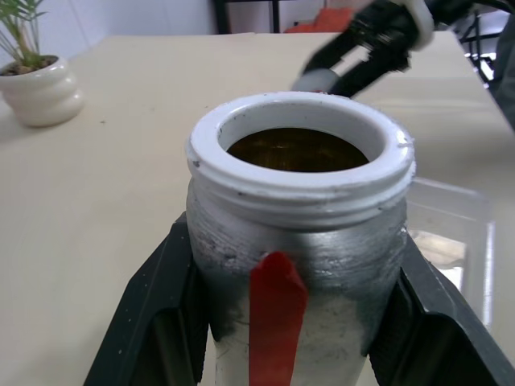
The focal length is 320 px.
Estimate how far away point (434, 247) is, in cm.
24.0
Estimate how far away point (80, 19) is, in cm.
68.5
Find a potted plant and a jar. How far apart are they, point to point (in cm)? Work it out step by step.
Potted plant: pixel (38, 84), depth: about 42.1 cm
Jar: pixel (331, 212), depth: about 5.1 cm
Difference across the image: about 34.1 cm
Depth difference = 42.1 - 5.1 = 37.0 cm
Total distance = sqrt(difference across the image^2 + depth difference^2) = sqrt(34.1^2 + 37.0^2) = 50.3 cm
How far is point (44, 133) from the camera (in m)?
0.45
